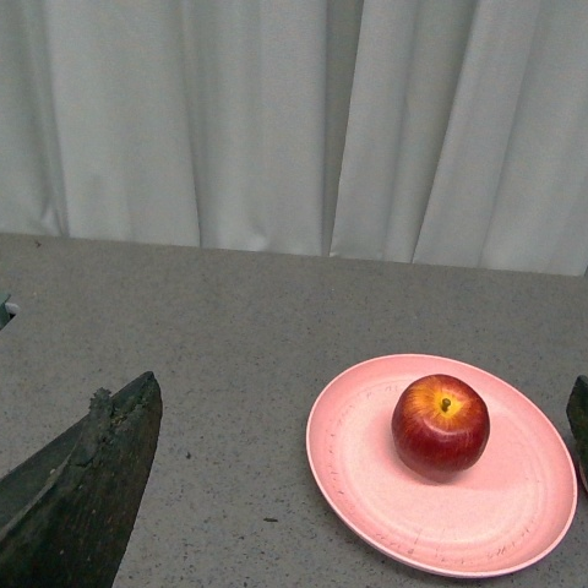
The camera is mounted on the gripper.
In reality, the apple is 76 millimetres wide.
Measured from the camera, the plate at <489, 523> is 382 millimetres away.
The distance between the lens and the apple is 384 millimetres.
